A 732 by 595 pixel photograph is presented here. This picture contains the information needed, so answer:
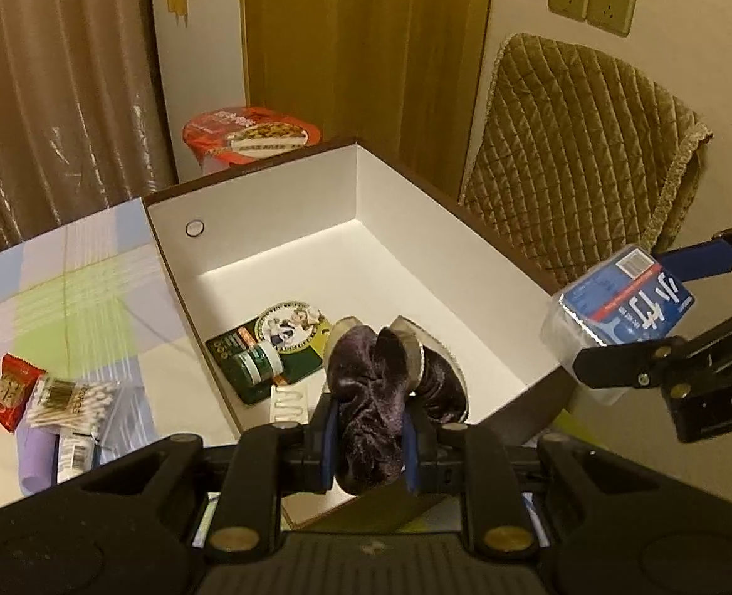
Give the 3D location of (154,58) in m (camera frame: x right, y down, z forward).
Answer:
(-0.639, -0.716, 1.172)

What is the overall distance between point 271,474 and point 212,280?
435 mm

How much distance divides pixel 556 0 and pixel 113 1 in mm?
1154

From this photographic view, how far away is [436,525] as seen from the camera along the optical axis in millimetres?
312

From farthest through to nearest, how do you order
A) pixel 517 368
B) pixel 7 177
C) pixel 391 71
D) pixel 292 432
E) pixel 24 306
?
pixel 7 177, pixel 391 71, pixel 24 306, pixel 517 368, pixel 292 432

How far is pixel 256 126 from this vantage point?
0.564 metres

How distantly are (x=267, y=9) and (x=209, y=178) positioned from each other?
328mm

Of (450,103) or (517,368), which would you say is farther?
(450,103)

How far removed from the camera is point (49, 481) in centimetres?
29.5

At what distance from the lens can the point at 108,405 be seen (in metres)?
0.350

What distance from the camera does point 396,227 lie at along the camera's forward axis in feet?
1.644

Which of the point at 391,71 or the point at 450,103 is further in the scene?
the point at 450,103

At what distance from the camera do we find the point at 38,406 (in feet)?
1.067

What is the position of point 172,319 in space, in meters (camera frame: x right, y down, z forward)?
(-0.199, 0.023, 0.450)

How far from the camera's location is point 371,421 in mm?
138

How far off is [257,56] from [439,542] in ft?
2.299

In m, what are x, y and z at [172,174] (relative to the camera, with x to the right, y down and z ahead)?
(-0.660, -0.415, 1.456)

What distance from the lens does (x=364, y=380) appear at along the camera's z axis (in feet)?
0.474

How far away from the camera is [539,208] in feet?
2.611

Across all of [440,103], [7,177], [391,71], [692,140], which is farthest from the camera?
[7,177]

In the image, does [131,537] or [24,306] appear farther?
[24,306]

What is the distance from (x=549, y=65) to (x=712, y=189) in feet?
1.113

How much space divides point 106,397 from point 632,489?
15.64 inches
